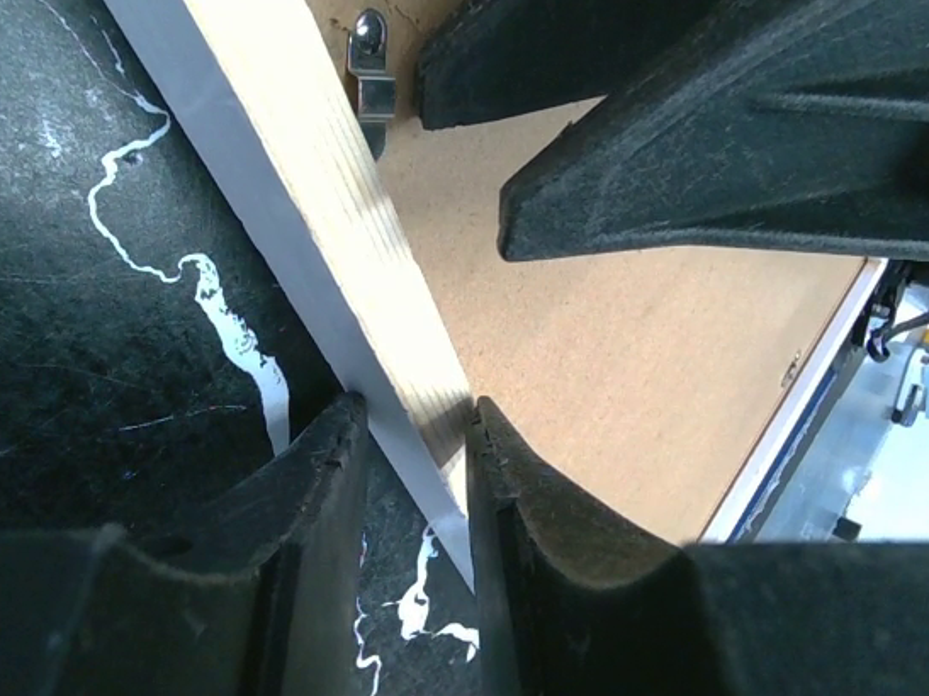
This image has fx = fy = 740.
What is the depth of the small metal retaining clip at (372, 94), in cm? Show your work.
True size ≈ 2.2 cm
Opposite edges: (361, 13), (381, 154)
Size in the image = √((381 - 361)² + (154 - 13)²) = 142 px
Distance from the camera = focal length × true size / size in the image = 740 × 2.2 / 142 = 11.5 cm
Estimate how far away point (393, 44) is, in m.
0.116
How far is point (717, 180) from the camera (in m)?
0.095
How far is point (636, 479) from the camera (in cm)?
26.8
